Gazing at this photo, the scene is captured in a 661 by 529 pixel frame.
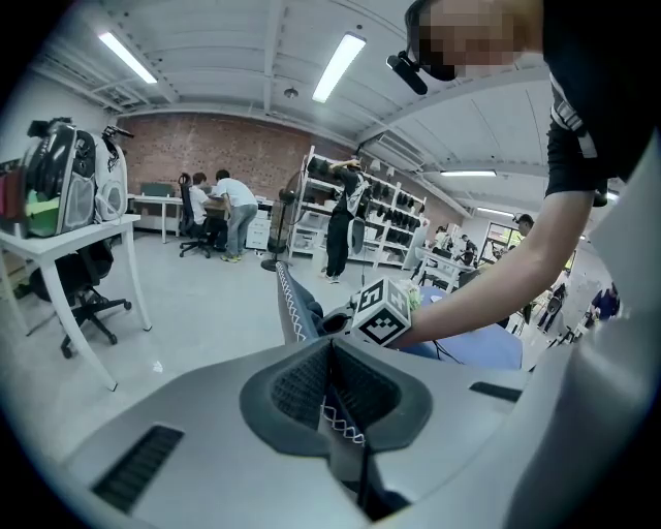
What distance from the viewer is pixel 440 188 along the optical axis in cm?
427.5

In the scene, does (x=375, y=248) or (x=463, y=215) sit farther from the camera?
(x=463, y=215)

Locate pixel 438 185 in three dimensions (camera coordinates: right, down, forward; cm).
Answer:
(354.8, -253.5, 421.4)

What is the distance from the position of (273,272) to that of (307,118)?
3.296 meters

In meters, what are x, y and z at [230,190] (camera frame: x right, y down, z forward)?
(-1.331, -0.974, 1.794)

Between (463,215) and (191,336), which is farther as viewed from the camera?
(463,215)

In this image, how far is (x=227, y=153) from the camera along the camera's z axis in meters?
2.387

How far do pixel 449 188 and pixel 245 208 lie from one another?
5.783 meters

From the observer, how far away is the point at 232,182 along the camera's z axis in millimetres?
1816

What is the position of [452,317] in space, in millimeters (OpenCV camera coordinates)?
(185, 83, 193)

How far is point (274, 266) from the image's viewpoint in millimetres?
2268

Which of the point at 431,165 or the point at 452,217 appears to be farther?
the point at 452,217

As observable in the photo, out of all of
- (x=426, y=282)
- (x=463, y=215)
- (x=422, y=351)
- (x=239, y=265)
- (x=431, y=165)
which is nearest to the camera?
(x=422, y=351)

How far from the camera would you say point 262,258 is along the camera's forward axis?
252.3 cm

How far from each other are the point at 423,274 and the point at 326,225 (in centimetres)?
192.9

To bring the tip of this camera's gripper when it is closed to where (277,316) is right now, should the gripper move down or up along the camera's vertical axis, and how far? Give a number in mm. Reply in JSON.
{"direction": "down", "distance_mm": 445}

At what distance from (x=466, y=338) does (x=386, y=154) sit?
3.868m

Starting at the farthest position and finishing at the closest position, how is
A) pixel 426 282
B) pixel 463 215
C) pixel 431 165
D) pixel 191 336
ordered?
pixel 463 215
pixel 431 165
pixel 426 282
pixel 191 336

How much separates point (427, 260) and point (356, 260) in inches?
70.84

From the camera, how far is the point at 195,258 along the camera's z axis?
6.154 feet

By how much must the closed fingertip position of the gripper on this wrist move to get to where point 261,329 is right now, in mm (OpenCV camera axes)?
(-567, 493, 1063)

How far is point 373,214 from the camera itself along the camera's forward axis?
327.5 cm

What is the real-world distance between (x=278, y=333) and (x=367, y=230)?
281.9cm

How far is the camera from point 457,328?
189 mm

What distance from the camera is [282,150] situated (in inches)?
108.19

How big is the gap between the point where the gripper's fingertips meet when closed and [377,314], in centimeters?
11.9

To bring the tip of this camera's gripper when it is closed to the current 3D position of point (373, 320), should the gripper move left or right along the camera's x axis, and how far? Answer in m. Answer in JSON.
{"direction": "right", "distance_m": 0.055}
